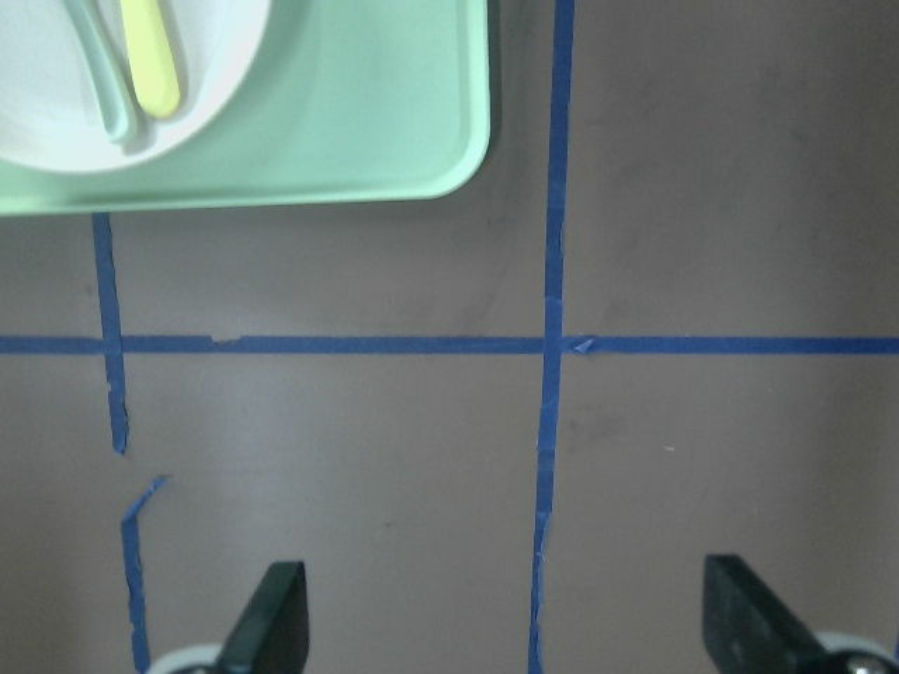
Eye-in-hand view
Q1. pointing at the plate near x=51, y=127: required horizontal and vertical move
(Unit: cm)
A1. Left by 21.5cm, then up by 14.6cm

Q2. Project the fingertip-to-plate near x=51, y=127 vector onto the approach axis: how long is it? (Unit: cm)
A2. About 18.0cm

